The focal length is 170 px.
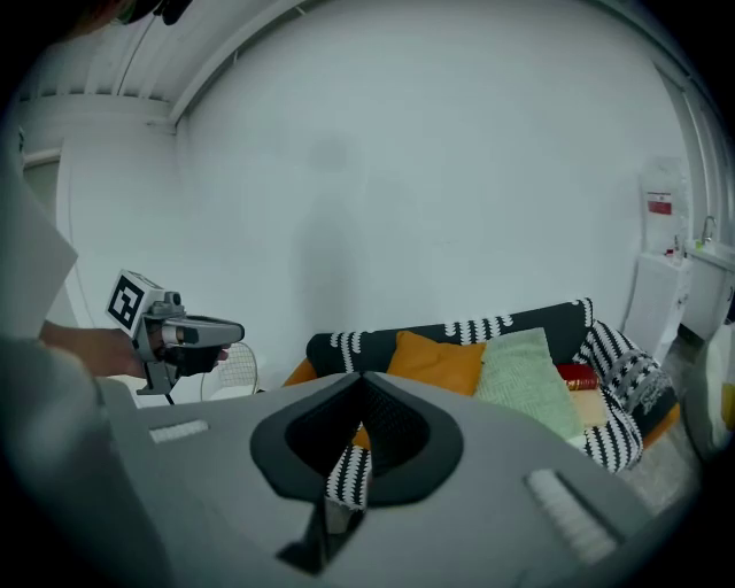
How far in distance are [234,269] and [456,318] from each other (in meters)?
1.384

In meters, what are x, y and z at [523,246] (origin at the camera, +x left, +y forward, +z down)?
(-0.660, 0.564, -0.184)

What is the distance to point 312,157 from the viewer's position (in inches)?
25.97

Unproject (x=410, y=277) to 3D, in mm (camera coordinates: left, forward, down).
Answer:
(-202, 751, -58)

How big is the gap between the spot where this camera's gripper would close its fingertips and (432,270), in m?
0.691

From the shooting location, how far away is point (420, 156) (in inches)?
22.13

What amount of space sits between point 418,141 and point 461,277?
583 millimetres

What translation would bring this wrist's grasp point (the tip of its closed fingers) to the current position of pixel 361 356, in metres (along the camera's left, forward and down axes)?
(0.013, 0.774, 0.297)

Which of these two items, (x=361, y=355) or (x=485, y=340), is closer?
(x=485, y=340)

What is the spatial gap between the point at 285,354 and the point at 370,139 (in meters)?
1.365

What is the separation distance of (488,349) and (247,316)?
1.496 m

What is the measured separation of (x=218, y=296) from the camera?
1196 millimetres

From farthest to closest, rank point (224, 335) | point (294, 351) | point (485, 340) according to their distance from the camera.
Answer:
point (294, 351) → point (485, 340) → point (224, 335)

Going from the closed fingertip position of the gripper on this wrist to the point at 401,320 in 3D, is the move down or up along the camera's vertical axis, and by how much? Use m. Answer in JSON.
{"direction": "down", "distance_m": 0.098}

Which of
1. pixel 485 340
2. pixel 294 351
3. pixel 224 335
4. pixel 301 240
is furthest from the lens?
pixel 294 351

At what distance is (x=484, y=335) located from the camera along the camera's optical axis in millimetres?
670

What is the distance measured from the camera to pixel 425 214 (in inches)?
25.27

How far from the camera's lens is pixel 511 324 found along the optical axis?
0.633m

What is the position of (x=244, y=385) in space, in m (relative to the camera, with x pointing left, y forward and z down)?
(0.838, 0.971, 0.659)

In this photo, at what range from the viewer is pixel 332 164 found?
2.148 feet

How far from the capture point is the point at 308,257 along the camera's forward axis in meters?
0.849

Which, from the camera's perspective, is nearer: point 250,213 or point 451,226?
point 451,226

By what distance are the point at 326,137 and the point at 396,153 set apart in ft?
1.066

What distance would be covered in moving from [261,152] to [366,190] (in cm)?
64.4

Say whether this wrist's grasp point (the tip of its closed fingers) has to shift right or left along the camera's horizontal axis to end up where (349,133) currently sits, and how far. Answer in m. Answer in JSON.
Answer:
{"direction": "left", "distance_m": 0.058}

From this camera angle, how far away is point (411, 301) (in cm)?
78.9

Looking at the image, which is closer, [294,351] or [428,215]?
[428,215]
